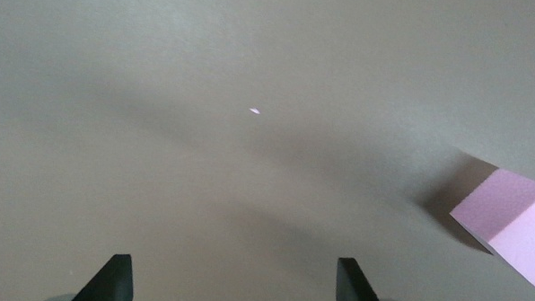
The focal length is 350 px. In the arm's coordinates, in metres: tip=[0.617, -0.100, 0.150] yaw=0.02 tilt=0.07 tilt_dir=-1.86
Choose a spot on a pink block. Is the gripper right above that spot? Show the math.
Pink block: pixel (505, 215)
Spot straight below the gripper: (249, 185)
Error right in the picture ~ 0.201 m
Error up in the picture ~ -0.014 m
Picture right, in the arm's axes = (cos(yaw), sin(yaw)) = (cos(0.02), sin(0.02)) = (1.000, 0.020)
Picture up, in the arm's axes = (-sin(yaw), cos(yaw)) = (-0.020, 1.000)
Move = error right * picture right + error up * picture up = 0.201 * (1.000, 0.020) + (-0.014) * (-0.020, 1.000) = (0.201, -0.010) m
Target = tip + move = (0.617, -0.100) + (0.201, -0.010) = (0.818, -0.110) m
Length of the move = sqrt(0.201**2 + (-0.010)**2) = 0.201 m
Lined up (within 0.02 m)? 0.201 >= 0.02, so no
